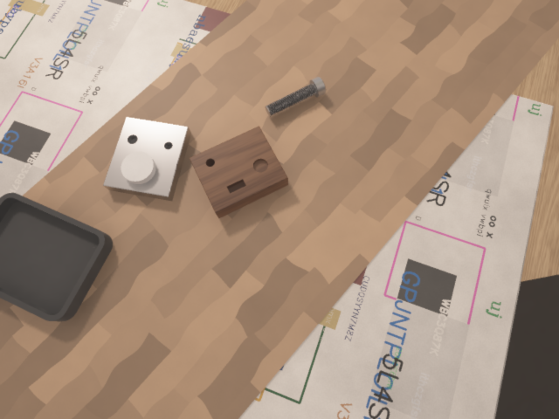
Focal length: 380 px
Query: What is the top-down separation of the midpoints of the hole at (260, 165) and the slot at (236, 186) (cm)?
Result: 2.5
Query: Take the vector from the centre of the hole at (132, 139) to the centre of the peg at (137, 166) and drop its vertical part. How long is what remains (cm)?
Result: 2.8
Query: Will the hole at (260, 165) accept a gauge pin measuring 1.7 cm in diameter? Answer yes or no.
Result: no
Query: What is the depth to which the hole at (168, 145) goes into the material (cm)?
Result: 0.6
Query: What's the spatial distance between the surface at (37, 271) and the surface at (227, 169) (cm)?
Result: 16.2
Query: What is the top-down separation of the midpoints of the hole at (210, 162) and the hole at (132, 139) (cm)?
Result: 7.0
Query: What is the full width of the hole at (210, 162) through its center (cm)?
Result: 0.7
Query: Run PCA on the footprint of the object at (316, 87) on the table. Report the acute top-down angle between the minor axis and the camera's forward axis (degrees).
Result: 29
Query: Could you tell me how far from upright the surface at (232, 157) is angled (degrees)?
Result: 90
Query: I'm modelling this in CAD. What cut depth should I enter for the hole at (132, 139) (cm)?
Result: 0.6
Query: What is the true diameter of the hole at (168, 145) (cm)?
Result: 0.7
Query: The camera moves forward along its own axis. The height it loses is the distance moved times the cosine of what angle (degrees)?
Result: 17
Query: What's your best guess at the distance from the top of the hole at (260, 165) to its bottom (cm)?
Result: 0.3
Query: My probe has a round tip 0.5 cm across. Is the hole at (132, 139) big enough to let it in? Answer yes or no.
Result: yes
